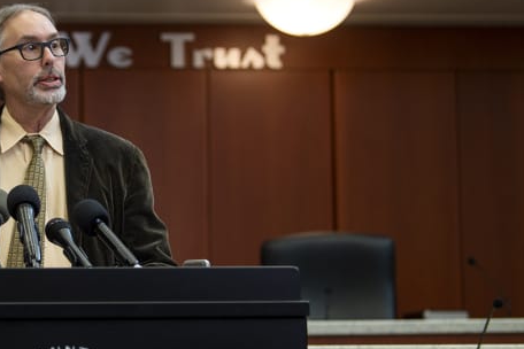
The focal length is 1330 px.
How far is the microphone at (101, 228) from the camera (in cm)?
212.1
